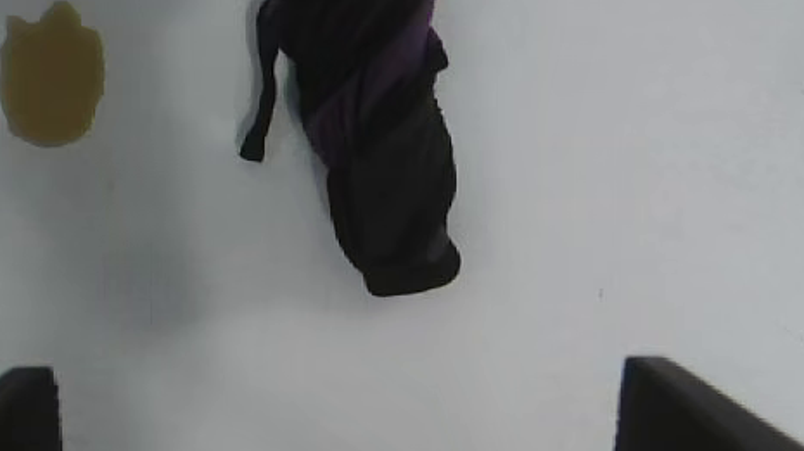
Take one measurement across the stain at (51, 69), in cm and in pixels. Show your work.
True size: about 4.7 cm
Opposite edges: (51, 4), (51, 146)
Apparent size = 146 - 4 = 142 px
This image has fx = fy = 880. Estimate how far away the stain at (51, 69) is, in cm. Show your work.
Depth = focal length * true size / apparent size = 880 * 4.7 / 142 = 29.1 cm
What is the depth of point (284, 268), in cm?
27.9
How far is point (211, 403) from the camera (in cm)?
28.4
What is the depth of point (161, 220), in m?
0.29
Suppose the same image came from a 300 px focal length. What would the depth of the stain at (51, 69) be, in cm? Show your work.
Depth = focal length * true size / apparent size = 300 * 4.7 / 142 = 9.9 cm
